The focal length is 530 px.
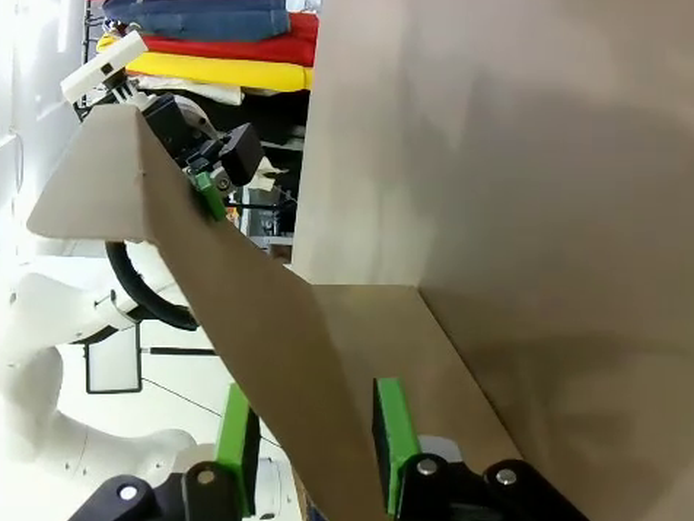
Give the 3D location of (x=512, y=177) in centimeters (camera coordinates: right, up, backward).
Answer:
(9.4, 4.7, -28.7)

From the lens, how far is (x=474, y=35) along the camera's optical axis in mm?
322

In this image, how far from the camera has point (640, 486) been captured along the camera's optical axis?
0.589ft

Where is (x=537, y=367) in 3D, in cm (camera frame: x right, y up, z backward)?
(9.9, -5.5, -26.0)

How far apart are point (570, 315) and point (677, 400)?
7.5 centimetres

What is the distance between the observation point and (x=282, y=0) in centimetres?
163.6

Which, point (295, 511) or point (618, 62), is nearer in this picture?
point (618, 62)

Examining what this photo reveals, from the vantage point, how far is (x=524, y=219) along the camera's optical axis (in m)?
0.277

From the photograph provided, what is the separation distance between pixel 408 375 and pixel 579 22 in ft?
0.707

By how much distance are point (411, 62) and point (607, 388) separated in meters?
0.315

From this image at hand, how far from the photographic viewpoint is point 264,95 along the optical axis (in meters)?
1.718

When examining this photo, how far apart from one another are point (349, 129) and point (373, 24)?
0.419ft

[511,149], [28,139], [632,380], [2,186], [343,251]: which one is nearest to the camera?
[632,380]

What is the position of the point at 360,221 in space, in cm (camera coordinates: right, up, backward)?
(1.5, 4.1, -54.9)

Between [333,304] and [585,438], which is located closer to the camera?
[585,438]

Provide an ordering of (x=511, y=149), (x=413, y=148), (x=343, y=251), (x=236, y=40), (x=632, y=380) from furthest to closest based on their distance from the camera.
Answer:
(x=236, y=40) > (x=343, y=251) > (x=413, y=148) > (x=511, y=149) > (x=632, y=380)

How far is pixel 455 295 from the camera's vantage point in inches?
13.85

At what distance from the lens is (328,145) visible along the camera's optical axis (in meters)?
0.687

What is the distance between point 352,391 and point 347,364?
2.4 cm

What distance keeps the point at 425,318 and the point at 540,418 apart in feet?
0.433

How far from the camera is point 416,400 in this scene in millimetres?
289

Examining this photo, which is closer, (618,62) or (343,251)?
(618,62)

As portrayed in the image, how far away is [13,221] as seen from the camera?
365.2 cm
